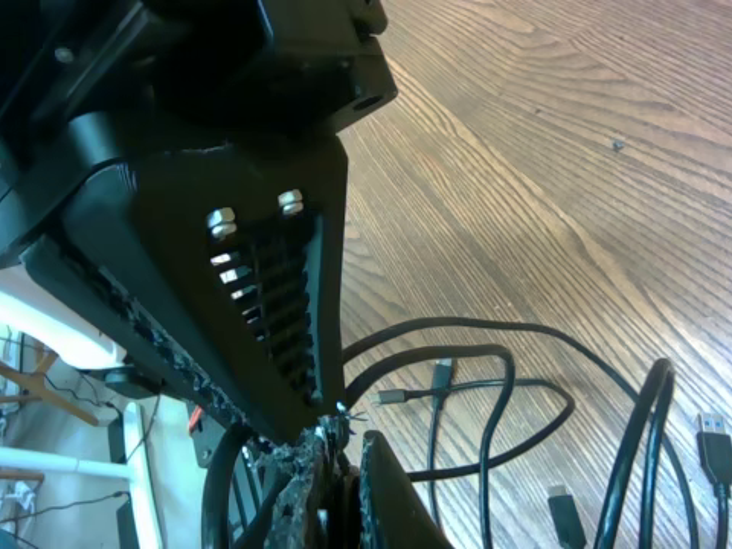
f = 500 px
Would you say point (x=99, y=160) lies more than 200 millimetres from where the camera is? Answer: no
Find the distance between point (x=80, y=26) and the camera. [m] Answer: roughly 0.077 metres
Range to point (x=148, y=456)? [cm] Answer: roughly 178.7 centimetres
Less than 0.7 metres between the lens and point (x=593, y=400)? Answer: yes
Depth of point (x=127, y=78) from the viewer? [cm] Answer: roughly 8.1 centimetres
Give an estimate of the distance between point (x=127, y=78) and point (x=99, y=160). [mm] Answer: roughly 14 millimetres
